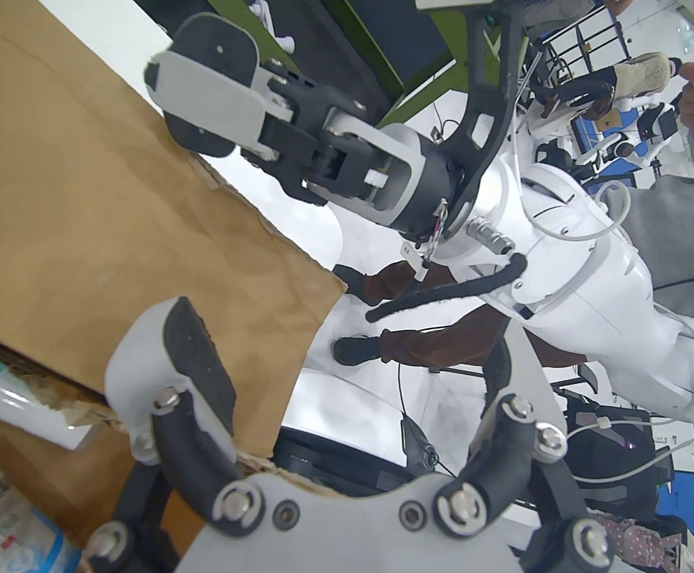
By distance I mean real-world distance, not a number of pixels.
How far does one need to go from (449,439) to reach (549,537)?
1744 millimetres

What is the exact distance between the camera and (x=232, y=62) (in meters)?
0.140

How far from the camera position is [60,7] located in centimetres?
24.7

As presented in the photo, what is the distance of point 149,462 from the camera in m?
0.073

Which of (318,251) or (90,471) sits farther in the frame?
(318,251)

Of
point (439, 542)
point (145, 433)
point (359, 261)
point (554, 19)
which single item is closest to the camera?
point (439, 542)

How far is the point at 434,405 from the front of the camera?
5.001 feet

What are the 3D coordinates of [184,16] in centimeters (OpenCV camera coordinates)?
(-47.4, -78.7, 85.2)

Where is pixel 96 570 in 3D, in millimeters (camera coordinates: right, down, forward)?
(-57, 64, 57)

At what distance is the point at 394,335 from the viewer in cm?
105.2

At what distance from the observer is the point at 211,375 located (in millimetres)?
99

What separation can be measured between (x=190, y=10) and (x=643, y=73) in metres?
3.676

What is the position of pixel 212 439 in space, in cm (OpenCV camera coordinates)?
(-3.6, 4.0, 7.6)

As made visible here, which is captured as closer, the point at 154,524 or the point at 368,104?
the point at 154,524

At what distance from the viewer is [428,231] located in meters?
0.188

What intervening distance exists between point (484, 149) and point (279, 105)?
0.356 feet

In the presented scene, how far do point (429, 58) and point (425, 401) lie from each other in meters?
1.413

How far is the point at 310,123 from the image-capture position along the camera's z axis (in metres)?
0.132

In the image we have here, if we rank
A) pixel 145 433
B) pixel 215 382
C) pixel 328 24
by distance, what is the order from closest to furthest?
pixel 145 433 < pixel 215 382 < pixel 328 24

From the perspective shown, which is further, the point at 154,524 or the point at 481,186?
the point at 481,186

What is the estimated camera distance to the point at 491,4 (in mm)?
111

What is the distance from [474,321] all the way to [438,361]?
0.175m

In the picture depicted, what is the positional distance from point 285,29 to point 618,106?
361.3 centimetres
